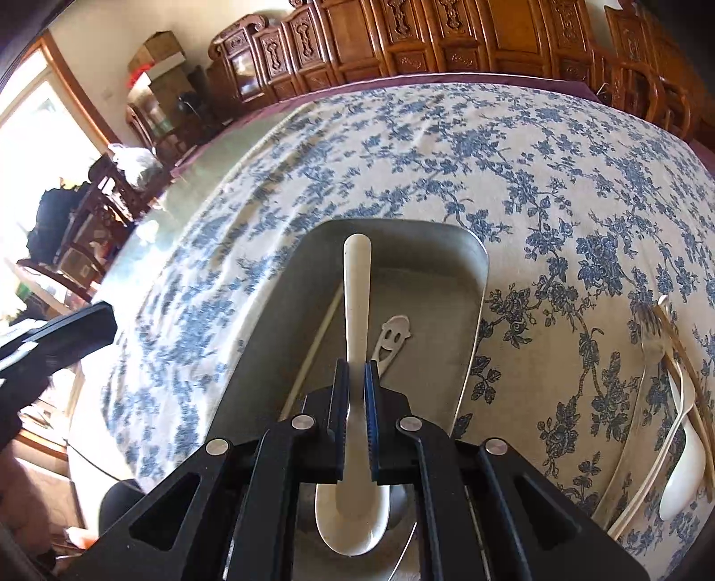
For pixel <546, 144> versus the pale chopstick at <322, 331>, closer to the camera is the pale chopstick at <322, 331>.
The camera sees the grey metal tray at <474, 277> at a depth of 6.6 in.
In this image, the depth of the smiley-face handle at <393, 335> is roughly 7.2 in.
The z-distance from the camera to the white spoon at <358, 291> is 5.1 in.
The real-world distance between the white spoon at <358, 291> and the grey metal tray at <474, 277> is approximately 3.4 in.
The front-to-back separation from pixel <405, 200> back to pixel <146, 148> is 37.6 in.
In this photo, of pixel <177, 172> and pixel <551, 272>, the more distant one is pixel <177, 172>.
